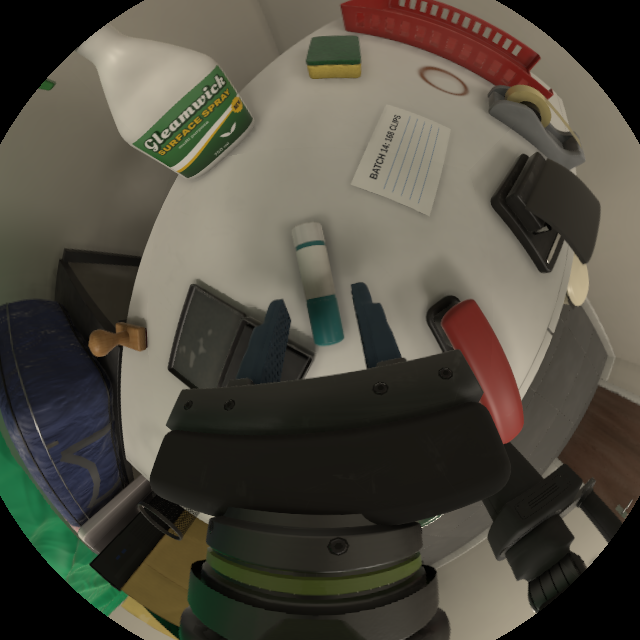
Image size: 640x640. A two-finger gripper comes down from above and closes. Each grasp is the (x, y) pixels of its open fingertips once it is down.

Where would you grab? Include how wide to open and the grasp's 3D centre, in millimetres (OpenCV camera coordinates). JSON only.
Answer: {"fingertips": [[292, 289], [347, 278]], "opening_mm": 47, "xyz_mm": [0, -30, 180]}

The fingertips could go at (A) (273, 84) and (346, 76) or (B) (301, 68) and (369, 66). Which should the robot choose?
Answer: B

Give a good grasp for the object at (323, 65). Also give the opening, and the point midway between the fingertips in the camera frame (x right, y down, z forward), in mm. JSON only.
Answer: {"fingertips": [[303, 62], [368, 60]], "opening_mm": 86, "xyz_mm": [20, -342, 139]}

